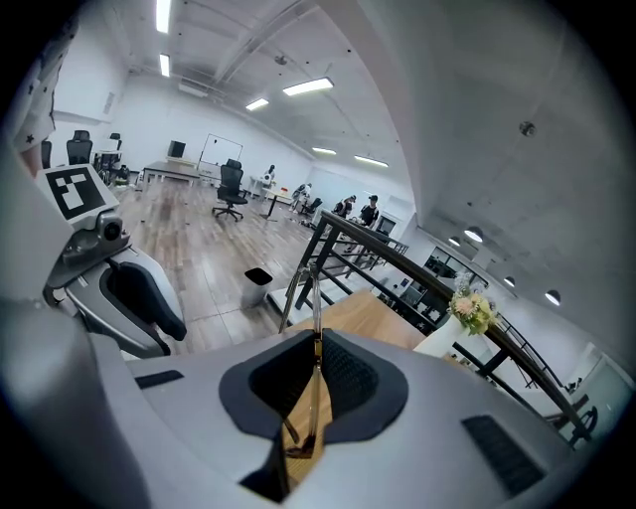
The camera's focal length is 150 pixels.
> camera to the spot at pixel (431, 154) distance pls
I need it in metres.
approx. 1.68m
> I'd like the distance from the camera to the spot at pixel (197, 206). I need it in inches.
approx. 102in
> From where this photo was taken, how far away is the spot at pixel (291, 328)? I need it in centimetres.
approx. 39cm
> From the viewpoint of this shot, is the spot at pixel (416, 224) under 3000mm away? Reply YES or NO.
NO
